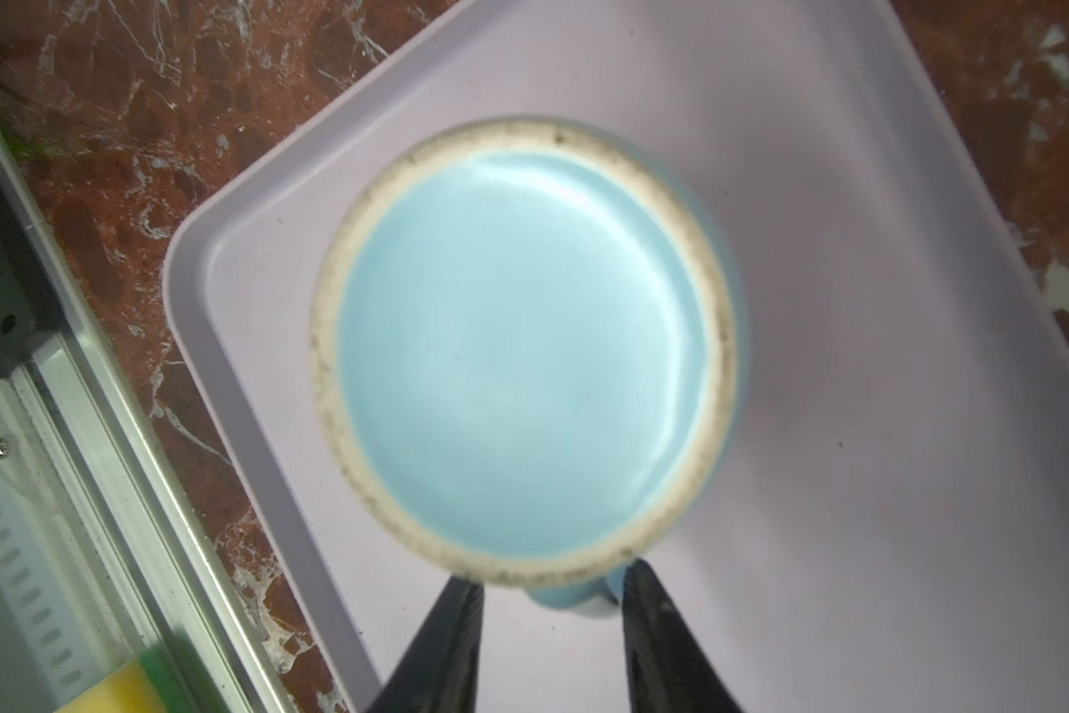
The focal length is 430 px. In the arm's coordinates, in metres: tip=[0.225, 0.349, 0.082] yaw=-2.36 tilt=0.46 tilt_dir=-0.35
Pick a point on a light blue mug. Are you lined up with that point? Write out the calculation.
Light blue mug: pixel (531, 326)
Going straight down, the gripper lands at: (581, 464)
Offset right in the picture: about 0.005 m, after correcting for the viewing angle (in raw pixels, the point is left of the landing spot)
Offset up in the picture: about 0.052 m
Picture right, in the arm's axes = (cos(yaw), sin(yaw)) = (cos(-2.36), sin(-2.36)) = (-0.710, -0.704)
Picture up, in the arm's axes = (-sin(yaw), cos(yaw)) = (0.704, -0.710)
Move = offset right * picture right + offset up * picture up = 0.005 * (-0.710, -0.704) + 0.052 * (0.704, -0.710) = (0.033, -0.040) m
Goal = tip + move = (0.225, 0.349) + (0.033, -0.040) = (0.258, 0.309) m
Distance to move = sqrt(0.033^2 + (-0.040)^2) = 0.052 m
Lined up (within 0.02 m)? 0.052 >= 0.02, so no
